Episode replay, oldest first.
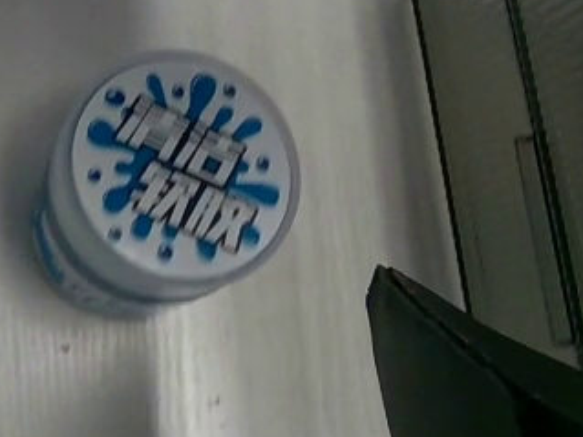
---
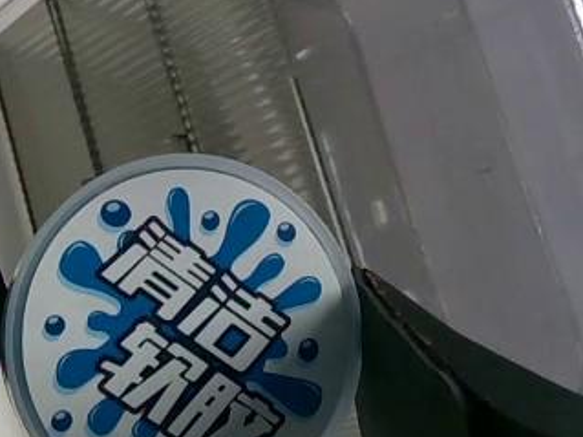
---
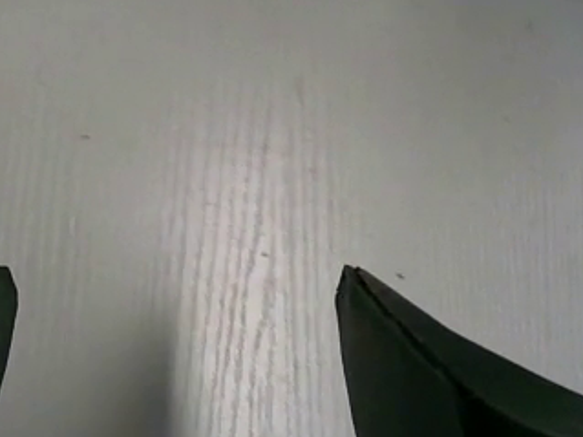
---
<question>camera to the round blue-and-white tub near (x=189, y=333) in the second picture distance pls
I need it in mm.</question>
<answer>The distance from the camera to the round blue-and-white tub near (x=189, y=333) in the second picture is 122 millimetres.</answer>
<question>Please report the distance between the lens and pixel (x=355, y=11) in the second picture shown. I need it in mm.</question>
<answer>The distance from the camera to pixel (x=355, y=11) in the second picture shown comes out to 441 millimetres.</answer>
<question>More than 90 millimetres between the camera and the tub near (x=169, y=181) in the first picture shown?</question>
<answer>Yep.</answer>
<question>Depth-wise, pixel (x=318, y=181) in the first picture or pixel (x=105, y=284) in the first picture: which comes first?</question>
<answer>Of pixel (x=318, y=181) in the first picture and pixel (x=105, y=284) in the first picture, the one in front from the camera's view is pixel (x=105, y=284) in the first picture.</answer>
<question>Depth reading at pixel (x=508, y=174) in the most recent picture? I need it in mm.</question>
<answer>Pixel (x=508, y=174) in the most recent picture appears at a camera distance of 276 millimetres.</answer>
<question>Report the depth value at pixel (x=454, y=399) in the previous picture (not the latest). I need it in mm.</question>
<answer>The range from the camera to pixel (x=454, y=399) in the previous picture (not the latest) is 90 millimetres.</answer>
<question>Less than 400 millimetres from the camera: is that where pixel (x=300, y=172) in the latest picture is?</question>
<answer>Yep.</answer>
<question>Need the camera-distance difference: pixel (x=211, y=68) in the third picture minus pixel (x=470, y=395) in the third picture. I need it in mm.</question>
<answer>Relative to pixel (x=470, y=395) in the third picture, pixel (x=211, y=68) in the third picture is further back by 161 millimetres.</answer>
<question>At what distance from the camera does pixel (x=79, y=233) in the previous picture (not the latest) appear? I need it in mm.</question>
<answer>From the look of it, pixel (x=79, y=233) in the previous picture (not the latest) is 118 millimetres from the camera.</answer>
